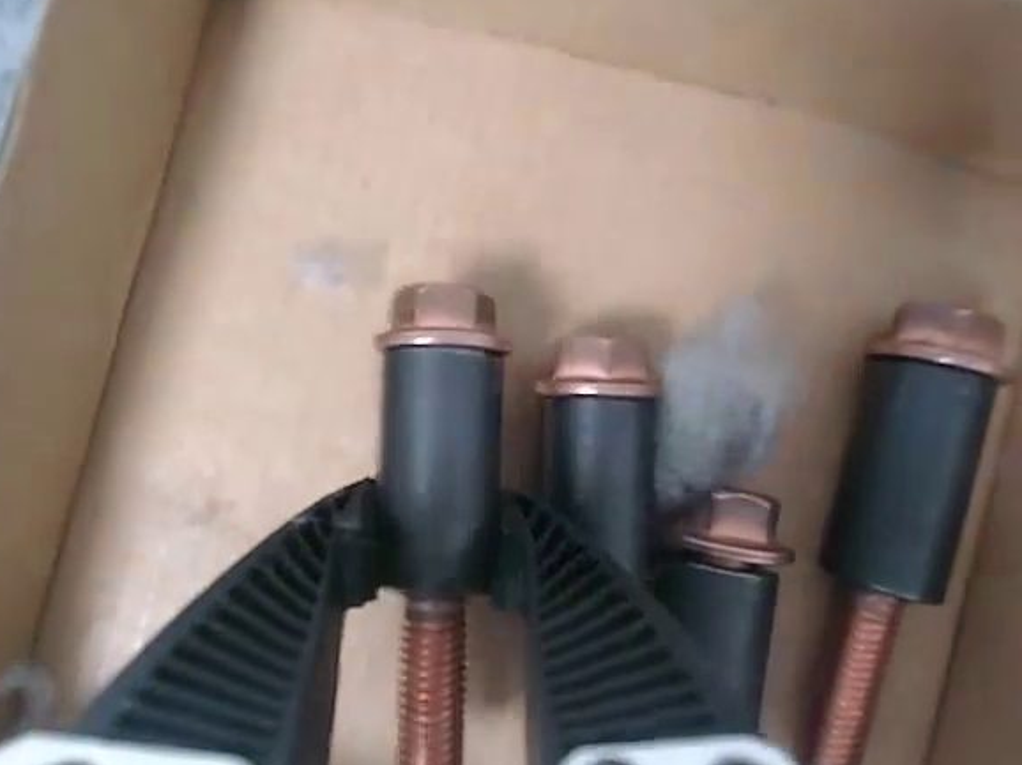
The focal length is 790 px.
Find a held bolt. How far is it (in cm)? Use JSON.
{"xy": [432, 698], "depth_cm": 11.0}
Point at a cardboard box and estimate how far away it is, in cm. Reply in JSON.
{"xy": [246, 221], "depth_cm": 14.1}
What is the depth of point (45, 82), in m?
0.105
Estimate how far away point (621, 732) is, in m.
0.079
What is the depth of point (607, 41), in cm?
13.2
